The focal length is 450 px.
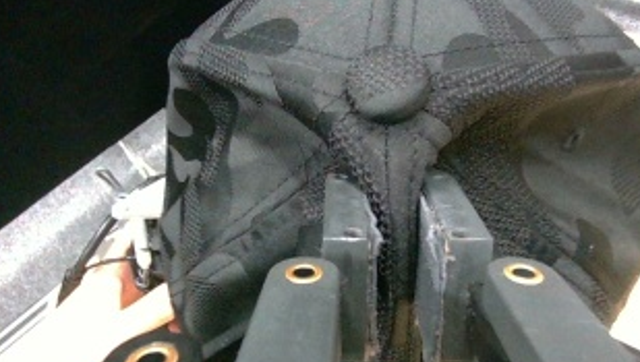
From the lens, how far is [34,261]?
1.387m

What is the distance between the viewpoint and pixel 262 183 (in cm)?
11.7

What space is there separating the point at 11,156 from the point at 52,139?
0.105 meters

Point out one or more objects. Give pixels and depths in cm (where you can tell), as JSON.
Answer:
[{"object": "top button", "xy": [386, 83], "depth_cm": 9.2}, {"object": "cap", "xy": [518, 40]}]

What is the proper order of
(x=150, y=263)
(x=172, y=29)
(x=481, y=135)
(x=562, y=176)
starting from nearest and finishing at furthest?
1. (x=481, y=135)
2. (x=562, y=176)
3. (x=150, y=263)
4. (x=172, y=29)

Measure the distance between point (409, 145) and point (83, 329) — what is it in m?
0.281

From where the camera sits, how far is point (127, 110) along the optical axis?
1.395 metres

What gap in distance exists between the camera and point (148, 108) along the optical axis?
4.730 feet

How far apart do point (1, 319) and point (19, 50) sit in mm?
743

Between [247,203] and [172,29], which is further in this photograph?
[172,29]

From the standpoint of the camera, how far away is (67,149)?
4.362 ft

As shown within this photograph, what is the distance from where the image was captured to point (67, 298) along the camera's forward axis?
320 mm

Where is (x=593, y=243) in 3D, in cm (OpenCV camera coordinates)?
(7.7, 1.8, 12.2)

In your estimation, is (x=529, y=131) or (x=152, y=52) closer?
(x=529, y=131)

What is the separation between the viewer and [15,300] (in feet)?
4.335

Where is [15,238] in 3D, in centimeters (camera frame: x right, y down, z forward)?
(-95.3, 18.2, 146.4)

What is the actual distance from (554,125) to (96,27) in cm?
130.2

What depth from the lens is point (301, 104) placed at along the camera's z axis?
101mm
